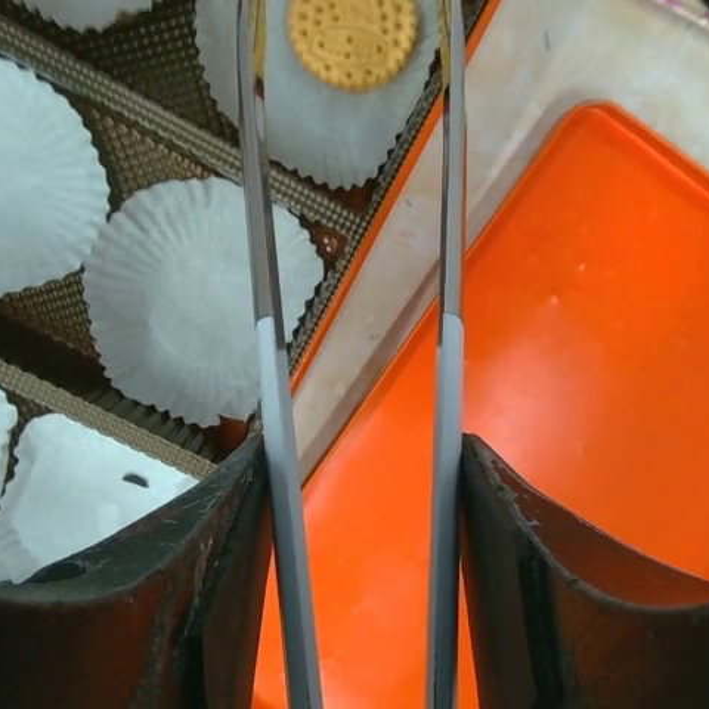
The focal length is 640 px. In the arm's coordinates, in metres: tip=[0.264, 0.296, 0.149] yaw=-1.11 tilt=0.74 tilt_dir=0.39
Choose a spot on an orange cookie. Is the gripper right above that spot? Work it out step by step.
Orange cookie: pixel (352, 36)
Where the gripper would land: (355, 367)
Error right in the picture ≈ -0.002 m
Error up in the picture ≈ 0.128 m
Picture right, in the arm's axes = (cos(yaw), sin(yaw)) = (cos(-1.11), sin(-1.11)) = (0.445, -0.896)
Picture up, in the arm's axes = (-sin(yaw), cos(yaw)) = (0.896, 0.445)
Move = error right × picture right + error up × picture up = -0.002 × (0.445, -0.896) + 0.128 × (0.896, 0.445) = (0.114, 0.059) m
New position = tip + move = (0.264, 0.296) + (0.114, 0.059) = (0.378, 0.355) m
Distance to move = √(0.114² + 0.059²) = 0.128 m
Lined up (within 0.02 m)? 0.128 ≥ 0.02, so no
